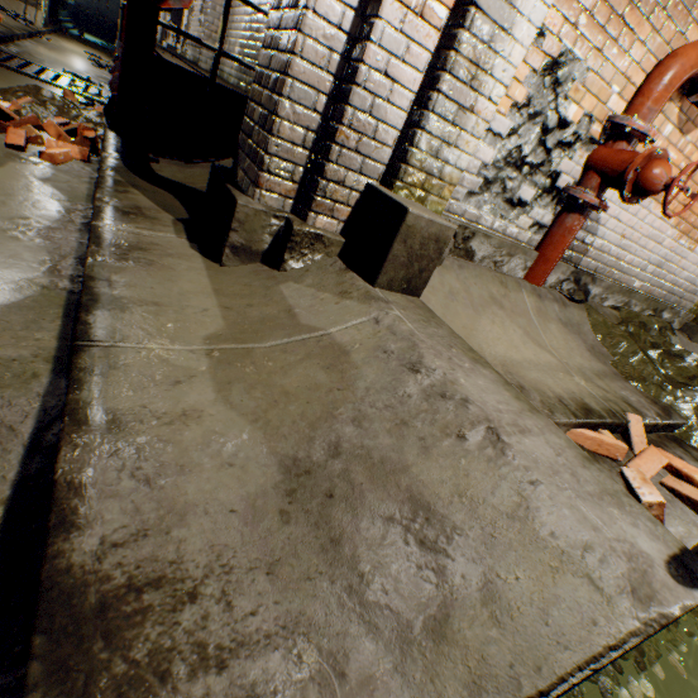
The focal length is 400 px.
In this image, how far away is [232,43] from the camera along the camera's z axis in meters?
6.21

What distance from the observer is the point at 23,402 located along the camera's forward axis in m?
1.37

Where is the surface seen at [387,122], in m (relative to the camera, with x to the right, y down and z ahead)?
(0.21, -1.23, 2.26)

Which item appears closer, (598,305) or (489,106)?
(489,106)

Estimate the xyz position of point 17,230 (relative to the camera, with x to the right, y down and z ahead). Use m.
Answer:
(-1.80, -0.64, 2.22)

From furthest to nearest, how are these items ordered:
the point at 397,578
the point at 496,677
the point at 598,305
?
the point at 598,305 → the point at 397,578 → the point at 496,677

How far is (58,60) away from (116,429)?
10826 mm

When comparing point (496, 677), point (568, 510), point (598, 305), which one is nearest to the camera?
point (496, 677)

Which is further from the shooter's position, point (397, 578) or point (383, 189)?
point (383, 189)

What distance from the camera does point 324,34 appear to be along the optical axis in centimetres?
206

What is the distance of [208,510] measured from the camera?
3.58ft

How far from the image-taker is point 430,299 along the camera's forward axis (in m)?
2.53

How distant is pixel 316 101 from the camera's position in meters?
2.21

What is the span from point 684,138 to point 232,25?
6230 millimetres

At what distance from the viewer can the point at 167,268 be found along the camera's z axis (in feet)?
7.25

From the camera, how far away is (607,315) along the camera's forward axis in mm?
4013

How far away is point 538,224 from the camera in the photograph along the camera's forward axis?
3.30 meters

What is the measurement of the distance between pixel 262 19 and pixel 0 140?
10.9ft

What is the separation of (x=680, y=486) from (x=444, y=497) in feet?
5.90

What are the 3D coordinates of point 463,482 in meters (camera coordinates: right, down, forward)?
(0.36, 0.43, 1.27)

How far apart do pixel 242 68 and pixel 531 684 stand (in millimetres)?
6767

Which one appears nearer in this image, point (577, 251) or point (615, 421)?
point (615, 421)

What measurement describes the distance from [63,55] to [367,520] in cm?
1281
